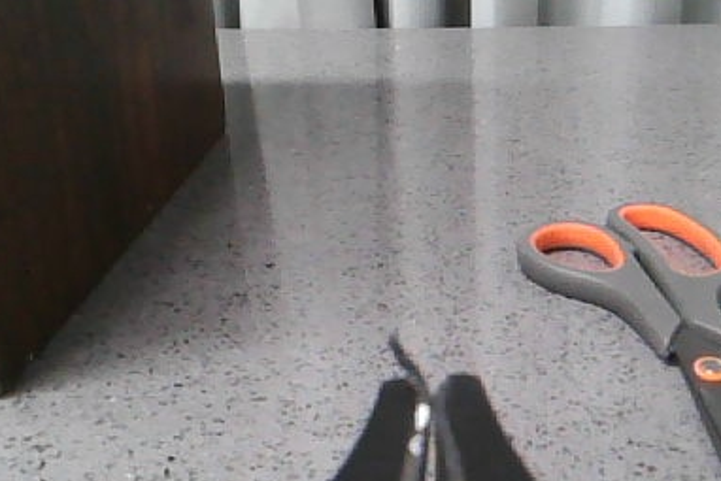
What's the spacing between the jaw tips and the scissors located at (670, 304)?
A. 117 millimetres
B. 400 millimetres
C. 216 millimetres
C
